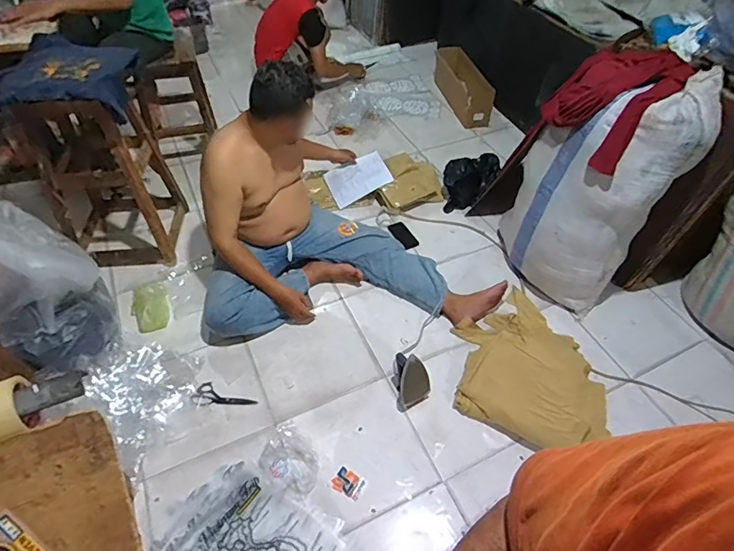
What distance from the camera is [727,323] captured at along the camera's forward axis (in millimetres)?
1647

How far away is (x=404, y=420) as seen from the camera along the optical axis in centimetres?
156.3

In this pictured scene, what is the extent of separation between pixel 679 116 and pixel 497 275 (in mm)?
923

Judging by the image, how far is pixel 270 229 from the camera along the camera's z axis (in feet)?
6.150

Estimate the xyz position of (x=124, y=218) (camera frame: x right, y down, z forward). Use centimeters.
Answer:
(-111.2, -26.4, 227.4)

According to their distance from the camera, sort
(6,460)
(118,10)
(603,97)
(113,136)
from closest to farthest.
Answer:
(6,460) < (603,97) < (113,136) < (118,10)

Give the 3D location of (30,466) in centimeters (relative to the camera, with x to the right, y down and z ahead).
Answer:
(-45.7, 26.1, 68.3)

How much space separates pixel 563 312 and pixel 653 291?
407 mm

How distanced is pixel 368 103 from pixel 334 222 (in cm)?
101.0

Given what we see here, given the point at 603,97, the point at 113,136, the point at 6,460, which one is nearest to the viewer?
the point at 6,460

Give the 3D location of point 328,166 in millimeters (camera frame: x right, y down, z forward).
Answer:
(-182, -527, 2300)

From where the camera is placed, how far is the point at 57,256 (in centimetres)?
150.1

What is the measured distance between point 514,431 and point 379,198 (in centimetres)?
125.9

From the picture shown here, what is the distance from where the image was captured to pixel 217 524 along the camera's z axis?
1366 millimetres

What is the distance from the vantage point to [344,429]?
5.072 feet

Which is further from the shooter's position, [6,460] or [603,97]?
[603,97]

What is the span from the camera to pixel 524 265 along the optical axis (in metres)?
1.806

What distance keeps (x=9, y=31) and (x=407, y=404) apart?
1.937m

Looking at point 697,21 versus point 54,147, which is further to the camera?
point 54,147

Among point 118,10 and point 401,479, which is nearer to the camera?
point 401,479

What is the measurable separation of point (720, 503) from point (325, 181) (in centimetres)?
223.2

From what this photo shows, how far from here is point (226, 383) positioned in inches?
65.84

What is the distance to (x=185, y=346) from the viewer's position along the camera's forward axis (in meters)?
1.819
